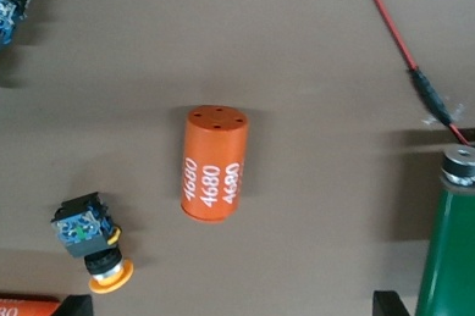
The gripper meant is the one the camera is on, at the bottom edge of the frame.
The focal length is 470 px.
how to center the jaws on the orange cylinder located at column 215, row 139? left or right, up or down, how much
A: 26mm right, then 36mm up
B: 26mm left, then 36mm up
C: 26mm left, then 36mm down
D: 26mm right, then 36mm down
B
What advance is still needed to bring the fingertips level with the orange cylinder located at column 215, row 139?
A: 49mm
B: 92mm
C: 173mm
C
